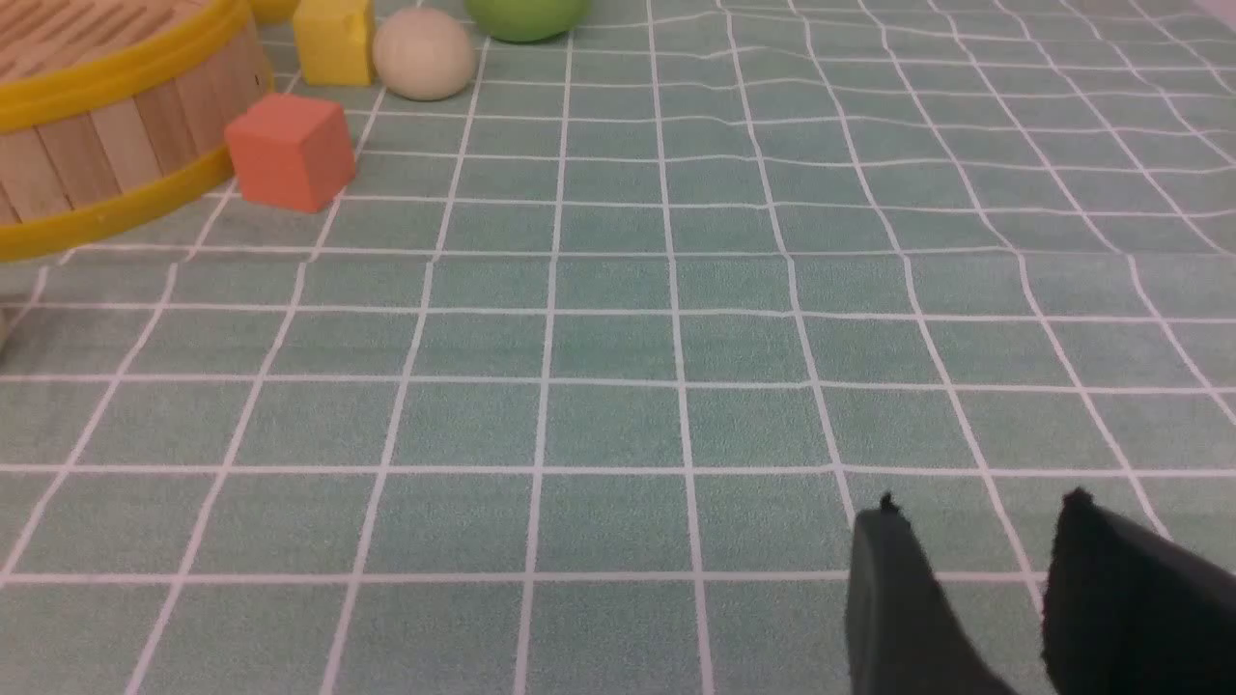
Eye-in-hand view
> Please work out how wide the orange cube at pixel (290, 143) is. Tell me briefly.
4.8 cm wide.
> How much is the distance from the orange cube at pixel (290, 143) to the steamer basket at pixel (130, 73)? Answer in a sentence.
That's roughly 6.3 cm.
